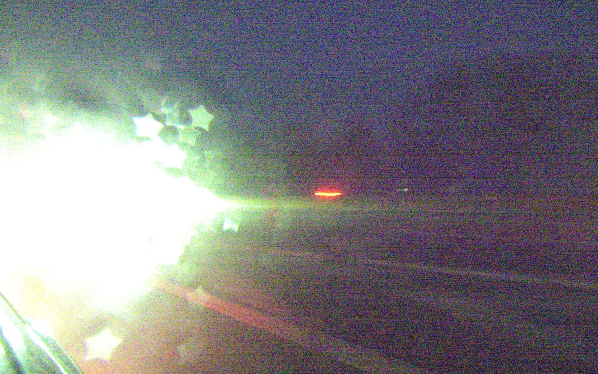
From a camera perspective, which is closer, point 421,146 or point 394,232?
point 394,232

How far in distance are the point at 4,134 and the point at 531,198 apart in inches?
711

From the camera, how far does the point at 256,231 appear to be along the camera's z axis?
412 inches

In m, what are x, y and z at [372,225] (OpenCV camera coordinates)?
(2.78, 1.36, 11.00)

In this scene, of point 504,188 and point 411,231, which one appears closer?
point 411,231

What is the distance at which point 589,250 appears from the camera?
634 centimetres

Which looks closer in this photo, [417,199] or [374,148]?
[417,199]

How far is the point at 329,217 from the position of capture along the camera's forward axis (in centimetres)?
1390

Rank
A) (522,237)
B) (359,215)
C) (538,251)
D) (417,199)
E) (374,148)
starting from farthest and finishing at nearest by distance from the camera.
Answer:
1. (374,148)
2. (417,199)
3. (359,215)
4. (522,237)
5. (538,251)

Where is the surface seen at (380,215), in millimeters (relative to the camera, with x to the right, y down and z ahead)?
(3994, 1327, 14461)

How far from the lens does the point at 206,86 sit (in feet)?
3.74

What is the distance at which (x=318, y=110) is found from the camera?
178 cm

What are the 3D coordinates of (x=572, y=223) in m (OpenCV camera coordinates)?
(8.96, 1.17, 10.01)

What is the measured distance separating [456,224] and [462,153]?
35728 mm

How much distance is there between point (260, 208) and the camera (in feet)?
70.7

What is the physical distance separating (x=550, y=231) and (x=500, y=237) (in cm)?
225

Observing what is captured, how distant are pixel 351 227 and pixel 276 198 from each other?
1194cm

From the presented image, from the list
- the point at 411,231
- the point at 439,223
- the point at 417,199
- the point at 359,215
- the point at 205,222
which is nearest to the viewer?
the point at 411,231

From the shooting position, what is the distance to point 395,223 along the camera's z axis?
11.5m

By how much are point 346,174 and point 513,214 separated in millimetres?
38215

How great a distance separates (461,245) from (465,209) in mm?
9701

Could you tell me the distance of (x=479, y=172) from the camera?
4853cm

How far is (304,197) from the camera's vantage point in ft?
68.6
